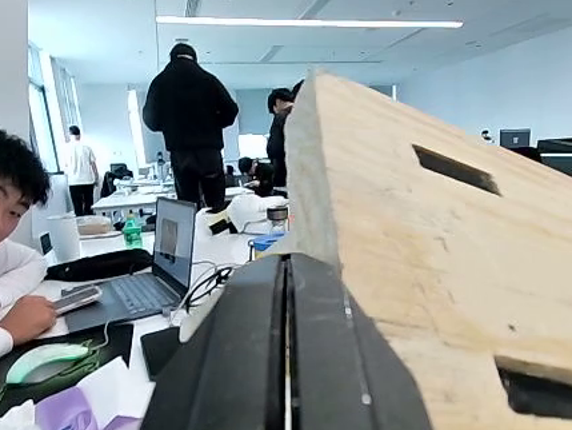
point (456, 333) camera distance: 4.3in
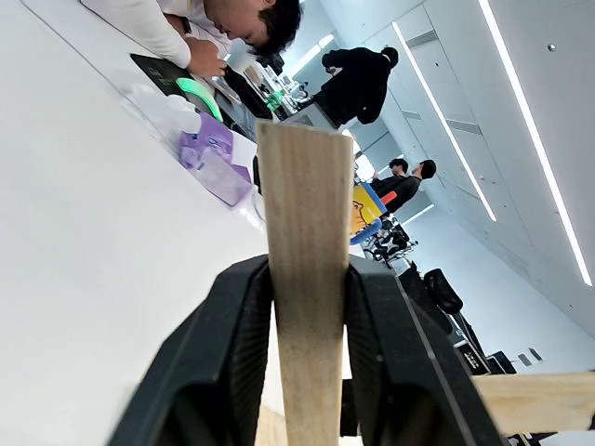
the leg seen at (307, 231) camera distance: 3.1in
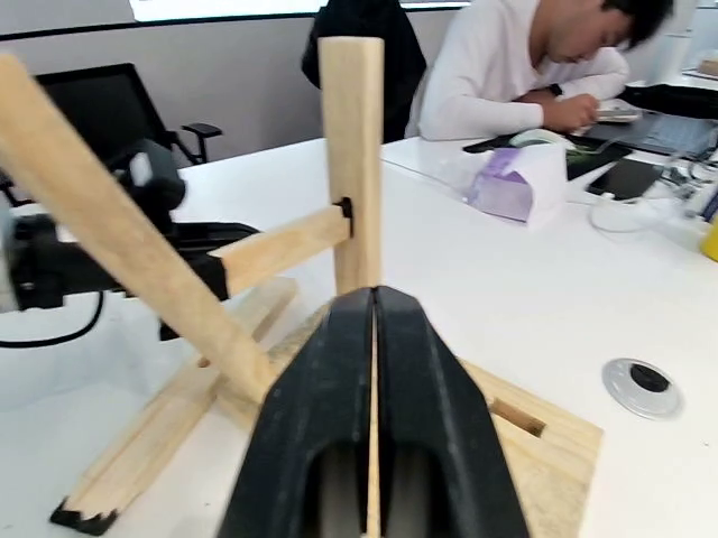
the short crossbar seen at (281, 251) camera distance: 8.8in
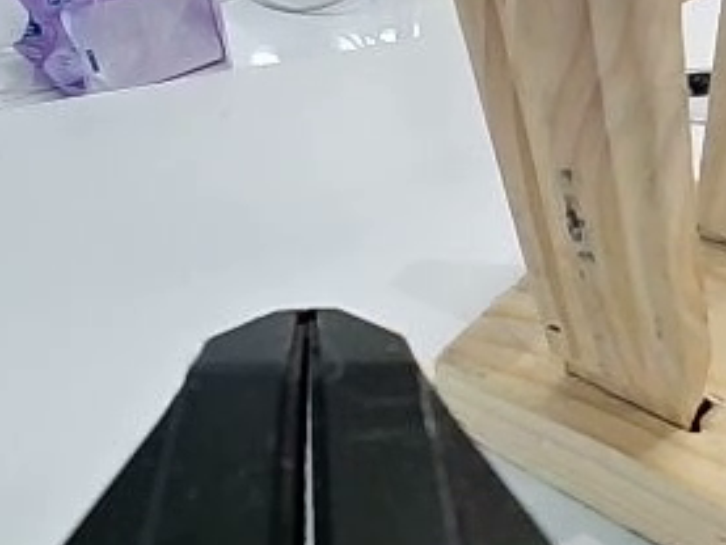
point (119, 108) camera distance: 18.0in
